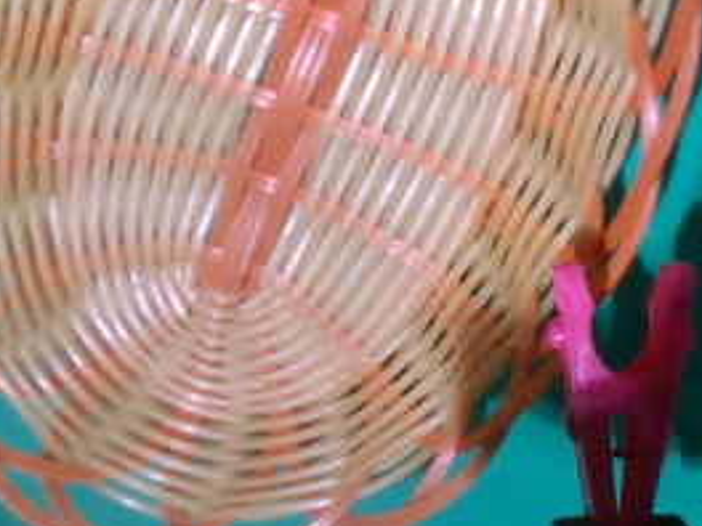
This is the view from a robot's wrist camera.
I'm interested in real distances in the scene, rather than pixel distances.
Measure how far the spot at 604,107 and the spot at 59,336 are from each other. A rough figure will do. 14 centimetres
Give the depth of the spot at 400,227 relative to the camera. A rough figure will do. 26 centimetres
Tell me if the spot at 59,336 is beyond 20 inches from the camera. no
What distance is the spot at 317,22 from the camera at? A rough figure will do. 25 centimetres
